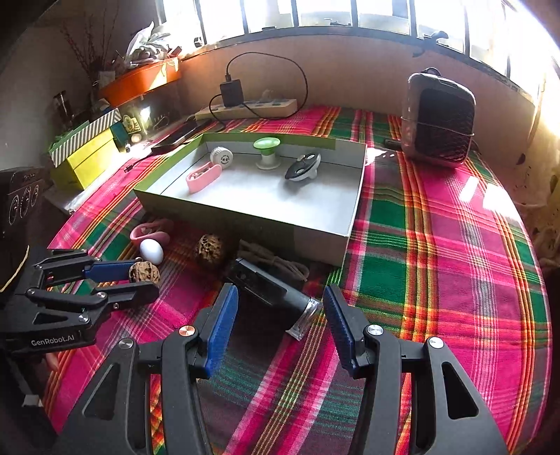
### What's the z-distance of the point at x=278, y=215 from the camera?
about 0.201 m

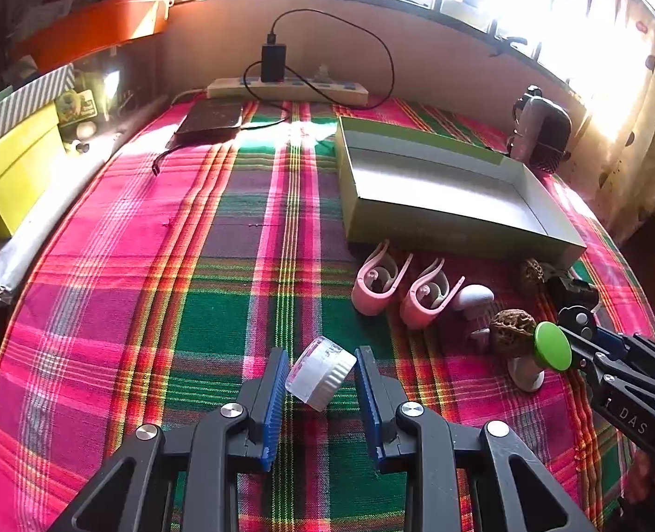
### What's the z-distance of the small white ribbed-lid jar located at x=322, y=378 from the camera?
about 0.098 m

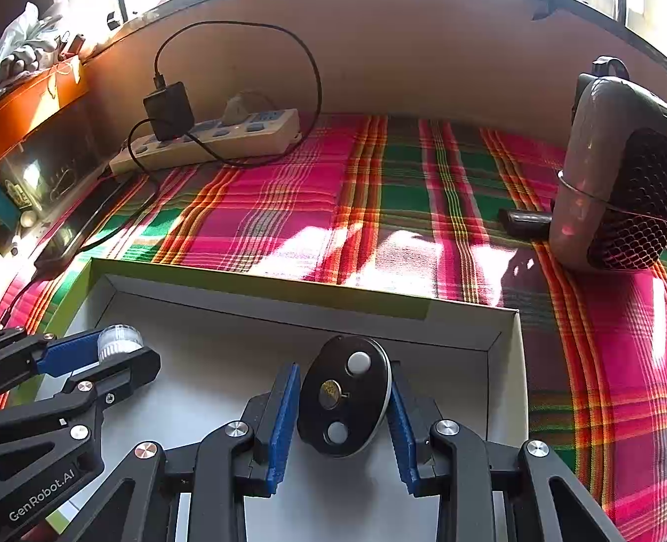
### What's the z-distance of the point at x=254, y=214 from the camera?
about 0.217 m

